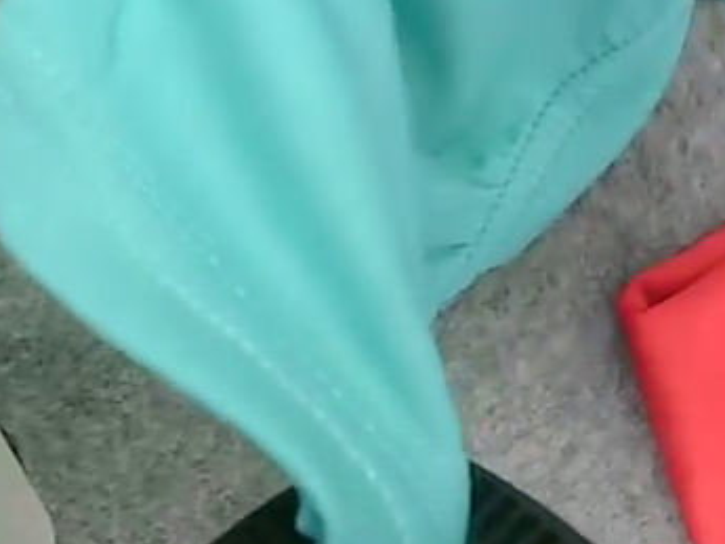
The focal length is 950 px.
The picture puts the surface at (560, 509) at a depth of 10 inches.
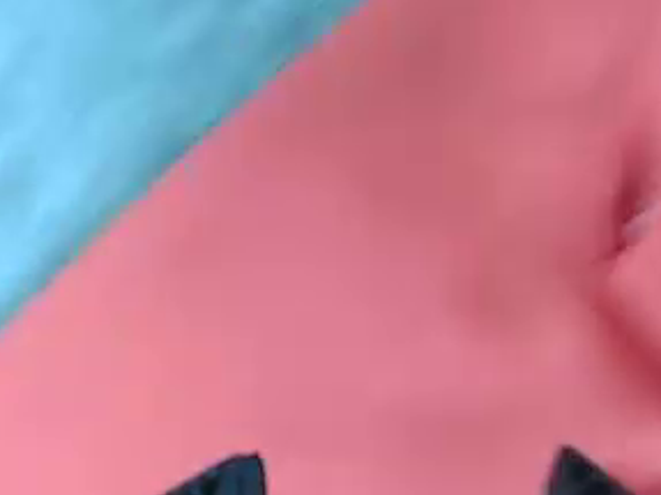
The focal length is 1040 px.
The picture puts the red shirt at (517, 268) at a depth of 8 inches.
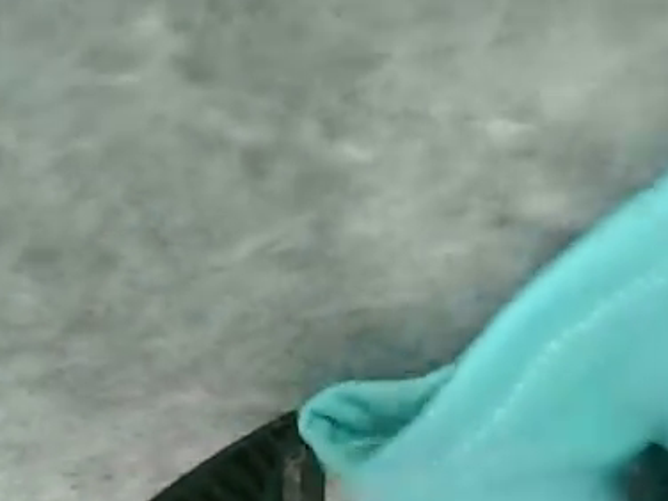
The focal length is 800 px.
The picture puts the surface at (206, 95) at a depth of 4 inches.
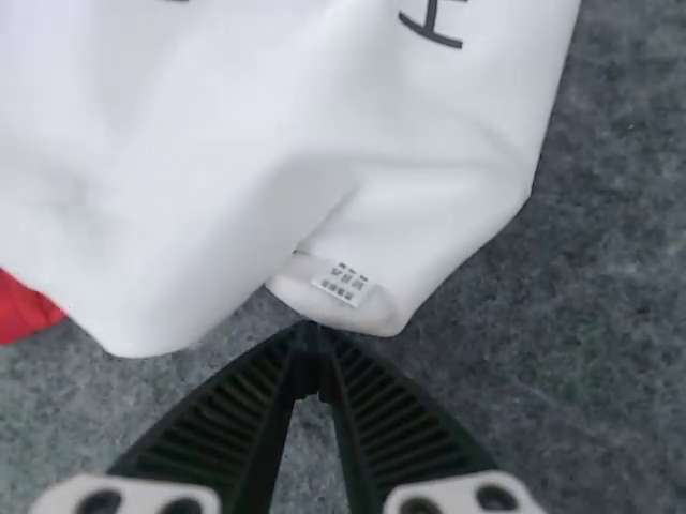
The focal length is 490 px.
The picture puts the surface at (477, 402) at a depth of 5 inches.
